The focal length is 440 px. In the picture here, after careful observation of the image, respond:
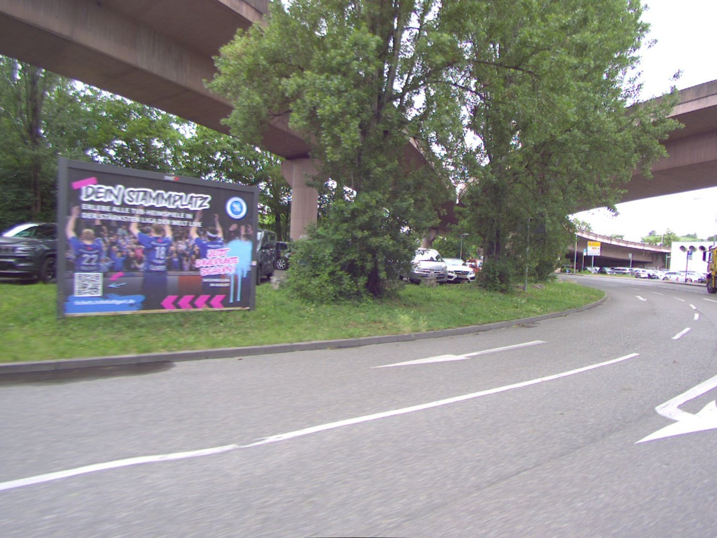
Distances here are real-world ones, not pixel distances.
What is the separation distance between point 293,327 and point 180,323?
2.27 m

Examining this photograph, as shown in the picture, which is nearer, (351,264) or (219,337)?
(219,337)

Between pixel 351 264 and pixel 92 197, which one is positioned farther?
pixel 351 264

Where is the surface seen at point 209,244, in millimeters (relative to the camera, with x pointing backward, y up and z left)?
(-9581, 504, 3230)

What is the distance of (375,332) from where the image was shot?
9202 mm

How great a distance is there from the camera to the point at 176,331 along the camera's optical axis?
8.38 meters

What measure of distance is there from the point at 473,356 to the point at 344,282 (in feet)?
16.1

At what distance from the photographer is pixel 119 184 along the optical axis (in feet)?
27.6

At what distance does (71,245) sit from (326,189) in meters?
7.04

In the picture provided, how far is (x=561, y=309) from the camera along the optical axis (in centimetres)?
1613

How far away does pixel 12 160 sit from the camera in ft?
88.7

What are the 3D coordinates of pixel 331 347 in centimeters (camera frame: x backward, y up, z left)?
(-832, -143, 51)

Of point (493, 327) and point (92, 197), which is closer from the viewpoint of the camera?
point (92, 197)

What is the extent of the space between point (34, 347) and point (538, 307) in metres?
14.1

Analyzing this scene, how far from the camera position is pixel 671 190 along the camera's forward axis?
39424mm

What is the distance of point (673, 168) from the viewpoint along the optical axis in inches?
1312

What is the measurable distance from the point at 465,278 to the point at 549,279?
803 cm

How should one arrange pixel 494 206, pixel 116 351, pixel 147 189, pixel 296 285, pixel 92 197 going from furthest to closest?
pixel 494 206
pixel 296 285
pixel 147 189
pixel 92 197
pixel 116 351

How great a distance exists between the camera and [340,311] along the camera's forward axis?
36.0 ft

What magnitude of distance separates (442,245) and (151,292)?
145 feet

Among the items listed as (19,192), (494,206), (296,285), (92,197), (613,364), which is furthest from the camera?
(19,192)

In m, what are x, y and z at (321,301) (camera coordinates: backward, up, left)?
(-11.56, -0.82, 0.95)

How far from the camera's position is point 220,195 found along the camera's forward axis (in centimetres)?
963
